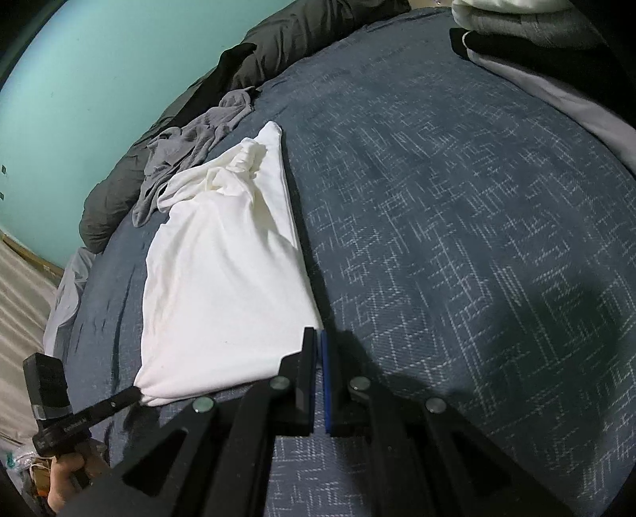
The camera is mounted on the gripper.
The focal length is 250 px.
Find the distance between the surface at (333, 171) and the camera.
A) 20 cm B) 10 cm
Answer:
A
The surface at (476, 109) — depth?
A) 27 cm B) 7 cm C) 14 cm
Answer:
C
Which has the larger depth value, the surface at (428, 289) or the surface at (286, 236)?
A) the surface at (428, 289) B) the surface at (286, 236)
Answer:
B
30 cm — is the surface at (199, 143) closer than that to the camera?
A) No B) Yes
Answer:
A
i need the depth for the surface at (148, 339)
A) 13 cm B) 22 cm
Answer:
B
